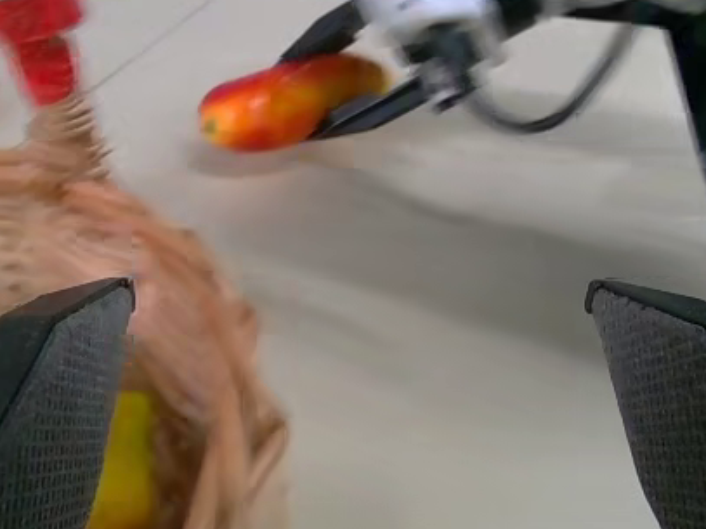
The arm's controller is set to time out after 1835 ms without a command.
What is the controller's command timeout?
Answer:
1835 ms
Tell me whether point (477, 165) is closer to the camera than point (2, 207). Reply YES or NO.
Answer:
NO.
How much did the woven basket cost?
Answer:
Can't tell from the photo.
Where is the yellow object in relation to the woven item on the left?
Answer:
The yellow object is inside the woven basket.
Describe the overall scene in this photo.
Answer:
A robotic gripper holds a red and orange fruit-like object over a pale, smooth surface. A woven basket with something yellow inside is on the left, and two dark textured fingers frame the bottom corners of the view.
